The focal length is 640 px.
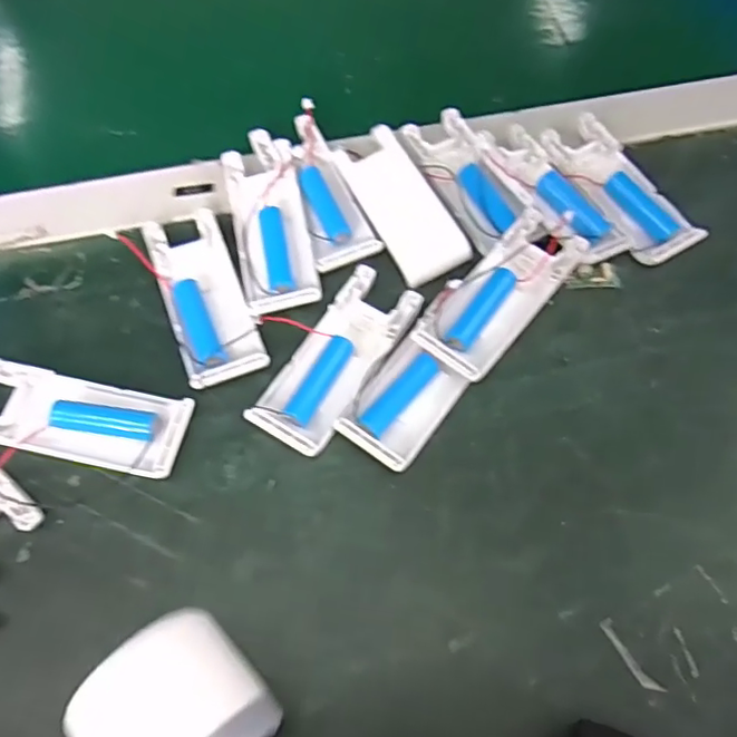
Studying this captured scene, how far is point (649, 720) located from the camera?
26.3 centimetres

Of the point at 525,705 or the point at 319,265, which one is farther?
the point at 319,265

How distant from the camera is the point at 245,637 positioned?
0.276 meters

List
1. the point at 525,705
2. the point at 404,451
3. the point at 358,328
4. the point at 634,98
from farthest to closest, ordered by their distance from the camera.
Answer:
the point at 634,98, the point at 358,328, the point at 404,451, the point at 525,705

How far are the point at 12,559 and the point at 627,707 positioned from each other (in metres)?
0.269

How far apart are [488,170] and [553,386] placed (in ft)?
0.431

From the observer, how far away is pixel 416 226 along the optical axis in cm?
36.3

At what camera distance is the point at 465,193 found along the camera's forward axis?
0.370m

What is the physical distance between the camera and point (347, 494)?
30.3 centimetres

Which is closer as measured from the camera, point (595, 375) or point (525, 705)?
point (525, 705)

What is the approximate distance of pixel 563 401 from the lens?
0.331m

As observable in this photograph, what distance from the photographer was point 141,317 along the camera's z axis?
34.3cm

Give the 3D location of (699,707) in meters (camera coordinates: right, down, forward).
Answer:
(0.136, 0.139, 0.267)

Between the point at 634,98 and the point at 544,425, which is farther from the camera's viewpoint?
the point at 634,98

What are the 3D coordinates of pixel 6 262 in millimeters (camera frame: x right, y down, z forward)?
(-199, -58, 352)

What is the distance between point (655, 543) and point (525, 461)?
67 millimetres

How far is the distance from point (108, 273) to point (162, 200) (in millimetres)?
56

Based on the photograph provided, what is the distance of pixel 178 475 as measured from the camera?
0.999 feet

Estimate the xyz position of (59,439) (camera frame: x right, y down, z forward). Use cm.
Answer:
(-14.5, 3.4, 30.2)

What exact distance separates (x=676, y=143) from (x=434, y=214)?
0.175 metres

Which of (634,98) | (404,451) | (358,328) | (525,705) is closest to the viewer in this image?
(525,705)

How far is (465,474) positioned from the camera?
12.19 inches

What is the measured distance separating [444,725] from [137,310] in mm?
248
